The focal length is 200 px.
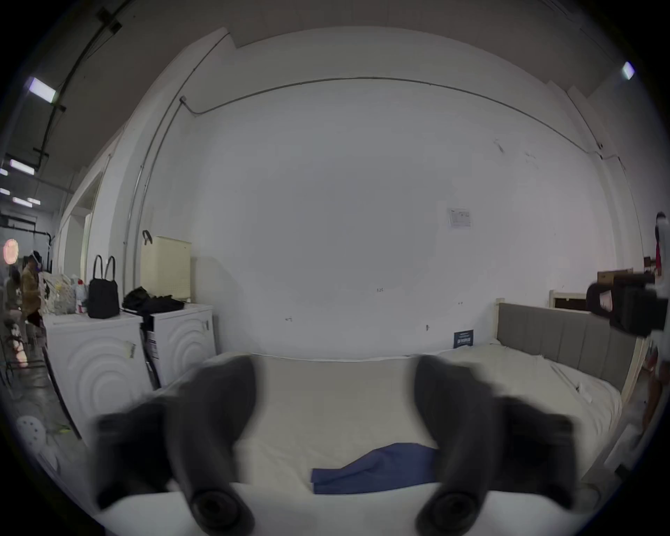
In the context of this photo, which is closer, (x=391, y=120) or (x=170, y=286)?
(x=170, y=286)

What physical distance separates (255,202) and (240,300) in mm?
795

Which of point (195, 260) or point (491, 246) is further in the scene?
point (195, 260)

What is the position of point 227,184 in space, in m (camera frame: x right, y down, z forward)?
(-0.977, -0.770, 1.521)

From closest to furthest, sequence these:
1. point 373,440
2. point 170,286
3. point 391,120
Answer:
point 373,440 → point 170,286 → point 391,120

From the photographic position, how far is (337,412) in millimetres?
640

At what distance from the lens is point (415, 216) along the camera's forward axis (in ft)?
4.333

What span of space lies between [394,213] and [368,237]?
265 millimetres

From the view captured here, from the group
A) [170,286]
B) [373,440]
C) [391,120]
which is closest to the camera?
[373,440]

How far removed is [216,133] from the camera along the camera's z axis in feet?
5.255

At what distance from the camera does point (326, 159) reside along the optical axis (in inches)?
56.17

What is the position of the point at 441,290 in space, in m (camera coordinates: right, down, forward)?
(0.750, 0.151, 1.270)

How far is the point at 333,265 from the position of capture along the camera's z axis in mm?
1367

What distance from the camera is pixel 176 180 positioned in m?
1.622

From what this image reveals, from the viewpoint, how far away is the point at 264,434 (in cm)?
48.1

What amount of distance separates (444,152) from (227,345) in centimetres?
245.0

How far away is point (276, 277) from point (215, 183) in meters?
1.133

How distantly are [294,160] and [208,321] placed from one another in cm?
144.6

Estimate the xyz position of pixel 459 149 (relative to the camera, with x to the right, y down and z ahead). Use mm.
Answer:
(1087, -1043, 1299)

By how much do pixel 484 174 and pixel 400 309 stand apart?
4.544 feet

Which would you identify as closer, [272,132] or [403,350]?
[403,350]

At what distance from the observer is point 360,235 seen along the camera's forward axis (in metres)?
1.358

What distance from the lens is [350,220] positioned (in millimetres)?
1372
